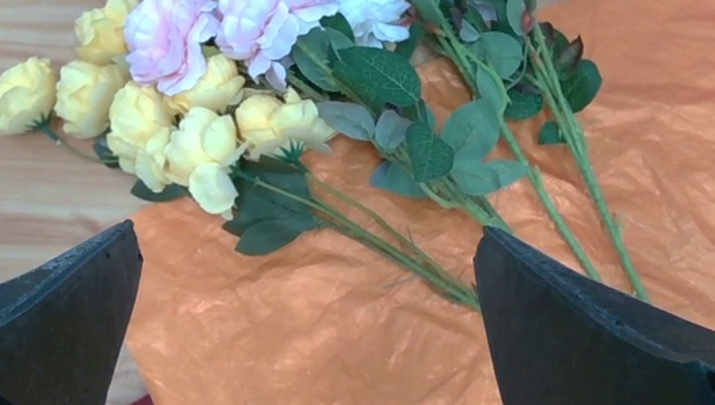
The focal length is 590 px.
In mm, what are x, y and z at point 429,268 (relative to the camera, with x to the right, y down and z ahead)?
(43, 40, 363)

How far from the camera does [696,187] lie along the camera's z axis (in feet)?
1.25

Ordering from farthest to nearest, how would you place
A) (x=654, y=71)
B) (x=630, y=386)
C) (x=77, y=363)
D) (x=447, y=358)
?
(x=654, y=71) > (x=447, y=358) > (x=77, y=363) > (x=630, y=386)

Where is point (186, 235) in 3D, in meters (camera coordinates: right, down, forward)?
(-0.108, 0.020, 0.361)

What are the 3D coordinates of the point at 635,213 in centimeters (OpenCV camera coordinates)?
(17.3, 0.6, 38.0)

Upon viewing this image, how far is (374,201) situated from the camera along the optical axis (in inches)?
14.63

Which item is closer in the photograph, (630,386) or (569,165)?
(630,386)

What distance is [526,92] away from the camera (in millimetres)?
392

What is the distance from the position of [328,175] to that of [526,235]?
129 millimetres

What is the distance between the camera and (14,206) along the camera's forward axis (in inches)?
14.13

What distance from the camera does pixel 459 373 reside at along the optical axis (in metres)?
0.35

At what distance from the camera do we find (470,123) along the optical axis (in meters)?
0.35

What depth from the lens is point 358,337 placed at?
1.155ft

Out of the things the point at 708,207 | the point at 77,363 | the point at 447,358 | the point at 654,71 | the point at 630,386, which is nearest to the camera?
the point at 630,386

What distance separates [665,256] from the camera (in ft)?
1.23

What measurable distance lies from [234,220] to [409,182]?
0.11 meters

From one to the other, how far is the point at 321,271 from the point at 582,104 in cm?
19.4

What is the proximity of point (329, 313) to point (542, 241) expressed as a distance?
0.455 feet

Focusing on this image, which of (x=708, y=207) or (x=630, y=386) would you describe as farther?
(x=708, y=207)

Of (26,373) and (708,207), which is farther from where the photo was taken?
(708,207)

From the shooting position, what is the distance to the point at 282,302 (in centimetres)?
35.4

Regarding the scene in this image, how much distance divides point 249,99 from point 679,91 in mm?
287

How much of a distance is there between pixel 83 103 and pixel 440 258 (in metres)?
0.24
